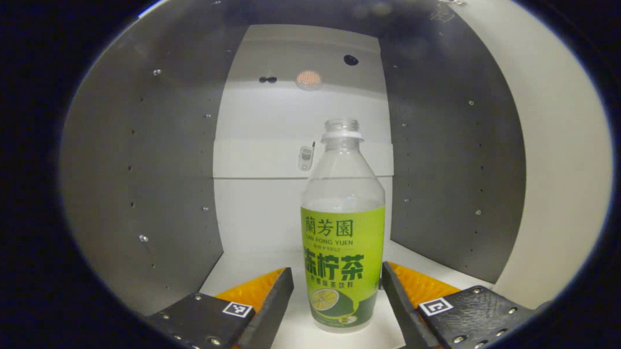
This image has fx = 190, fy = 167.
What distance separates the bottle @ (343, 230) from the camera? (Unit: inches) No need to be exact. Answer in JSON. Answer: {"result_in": 4}
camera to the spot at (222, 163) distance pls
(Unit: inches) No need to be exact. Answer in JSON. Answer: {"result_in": 12}
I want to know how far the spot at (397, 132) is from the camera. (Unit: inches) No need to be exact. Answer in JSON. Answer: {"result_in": 13}
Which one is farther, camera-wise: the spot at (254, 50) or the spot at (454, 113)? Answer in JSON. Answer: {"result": "spot at (254, 50)"}
